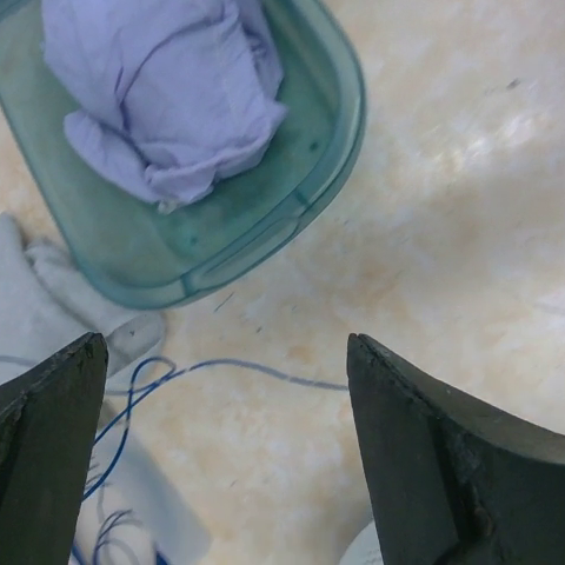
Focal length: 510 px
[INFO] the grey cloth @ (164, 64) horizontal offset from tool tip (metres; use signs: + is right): -0.04
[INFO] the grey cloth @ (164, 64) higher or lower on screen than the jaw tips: higher
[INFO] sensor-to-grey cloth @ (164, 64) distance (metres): 0.36
